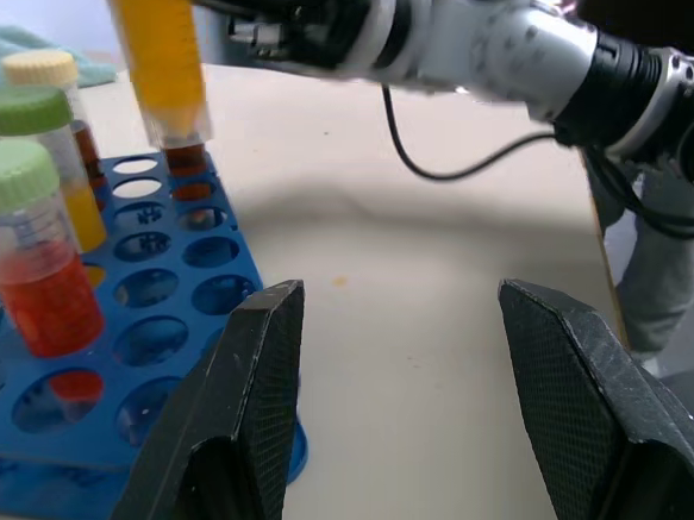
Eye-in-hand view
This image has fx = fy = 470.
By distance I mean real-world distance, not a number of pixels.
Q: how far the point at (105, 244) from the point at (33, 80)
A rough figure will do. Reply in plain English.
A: Looks like 9 centimetres.
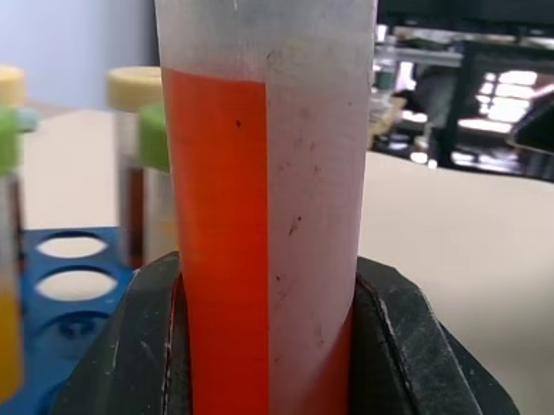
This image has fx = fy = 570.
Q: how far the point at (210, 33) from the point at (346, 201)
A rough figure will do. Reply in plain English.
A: Looks like 3 centimetres.
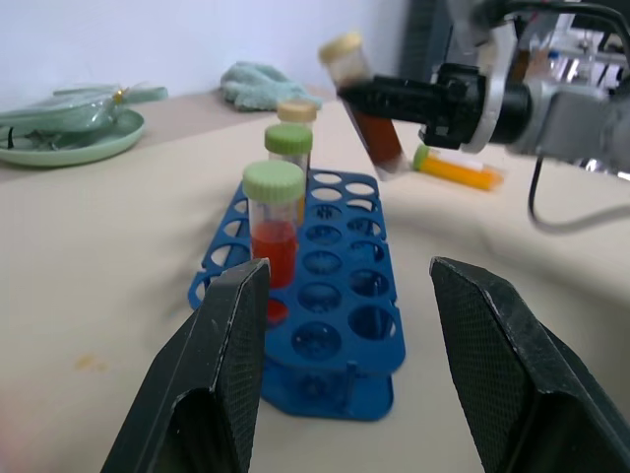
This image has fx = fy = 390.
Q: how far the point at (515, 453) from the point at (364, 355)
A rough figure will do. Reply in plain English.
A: Looks like 14 centimetres.
